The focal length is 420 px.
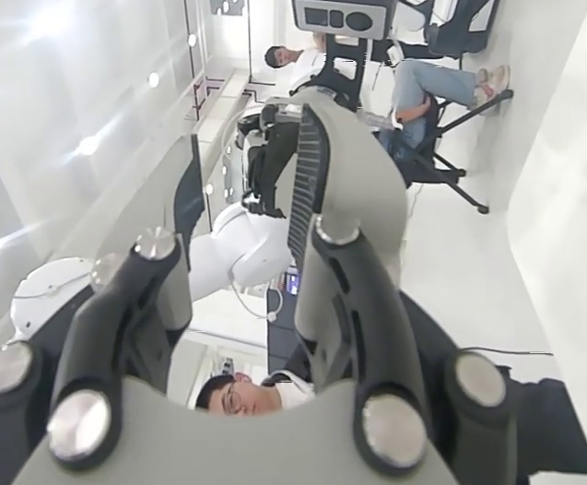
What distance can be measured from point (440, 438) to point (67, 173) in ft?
16.489

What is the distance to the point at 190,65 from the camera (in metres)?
6.304

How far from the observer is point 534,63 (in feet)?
6.427

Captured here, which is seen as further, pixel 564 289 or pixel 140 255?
pixel 564 289

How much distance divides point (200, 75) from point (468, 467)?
7.372 m

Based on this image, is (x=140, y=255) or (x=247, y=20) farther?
(x=247, y=20)

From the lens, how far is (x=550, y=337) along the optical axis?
0.460 meters

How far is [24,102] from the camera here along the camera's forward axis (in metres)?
3.531

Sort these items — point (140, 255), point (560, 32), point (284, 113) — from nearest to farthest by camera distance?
point (140, 255) < point (284, 113) < point (560, 32)

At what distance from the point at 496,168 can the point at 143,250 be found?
261.4cm

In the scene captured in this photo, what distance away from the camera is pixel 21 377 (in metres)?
0.072

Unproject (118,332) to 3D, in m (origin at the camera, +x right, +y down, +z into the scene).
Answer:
(-0.032, 0.015, 0.076)

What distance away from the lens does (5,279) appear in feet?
13.464

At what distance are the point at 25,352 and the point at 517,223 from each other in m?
0.559

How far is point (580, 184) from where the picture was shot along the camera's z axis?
1.346ft

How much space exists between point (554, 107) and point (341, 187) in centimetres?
46.3

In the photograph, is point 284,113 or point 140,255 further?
point 284,113

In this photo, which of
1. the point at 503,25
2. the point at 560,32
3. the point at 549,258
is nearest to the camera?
the point at 549,258

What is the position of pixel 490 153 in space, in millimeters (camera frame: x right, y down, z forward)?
(1124, -546, 2478)

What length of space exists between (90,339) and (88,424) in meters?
0.015

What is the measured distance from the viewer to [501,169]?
7.645 feet

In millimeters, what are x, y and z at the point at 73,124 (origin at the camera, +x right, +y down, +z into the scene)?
(-2502, -1310, 4192)

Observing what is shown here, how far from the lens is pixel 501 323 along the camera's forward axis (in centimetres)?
229.7
